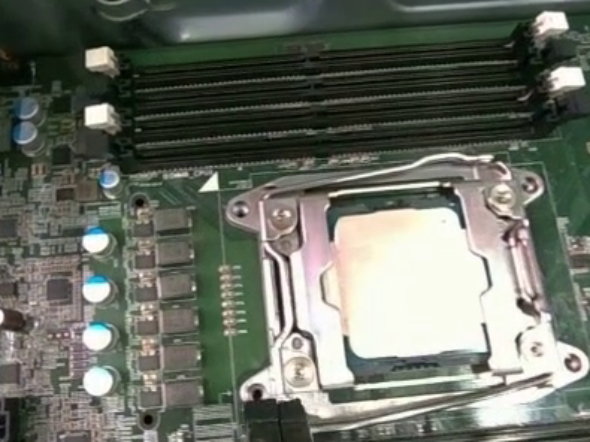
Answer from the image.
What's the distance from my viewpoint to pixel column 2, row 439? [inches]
about 6.2 inches
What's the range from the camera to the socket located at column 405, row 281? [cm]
about 17.9 centimeters
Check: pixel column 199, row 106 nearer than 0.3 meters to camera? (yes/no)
yes
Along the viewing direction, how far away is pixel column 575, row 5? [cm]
about 21.5 centimeters
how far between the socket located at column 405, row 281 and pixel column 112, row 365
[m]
about 0.090 meters
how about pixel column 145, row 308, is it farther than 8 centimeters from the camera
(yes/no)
yes
